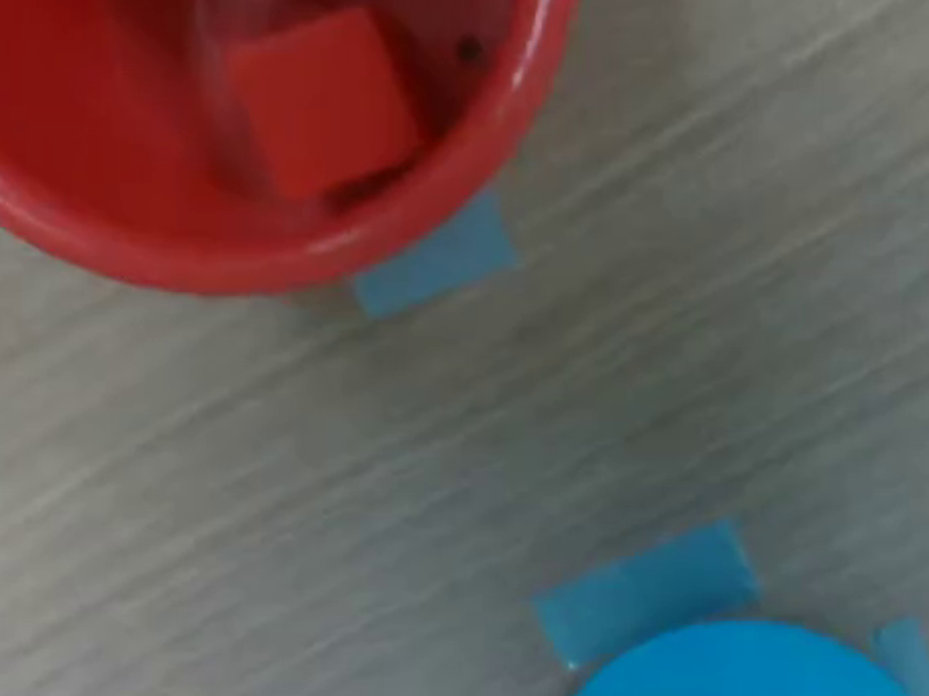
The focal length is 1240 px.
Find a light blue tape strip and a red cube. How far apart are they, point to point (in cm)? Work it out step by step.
Light blue tape strip: at (692, 579), depth ≈ 25.2 cm
Red cube: at (323, 92), depth ≈ 20.0 cm
Gap across the image ≈ 10.7 cm
Depth gap = 25.2 - 20.0 = 5.2 cm
Straight-line distance = √(gap across the image² + depth gap²) = √(10.7² + 5.2²) = 11.9 cm
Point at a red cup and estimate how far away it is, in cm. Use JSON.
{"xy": [84, 118], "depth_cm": 19.9}
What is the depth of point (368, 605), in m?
0.25
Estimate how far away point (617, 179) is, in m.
0.23
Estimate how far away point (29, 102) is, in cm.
18.6
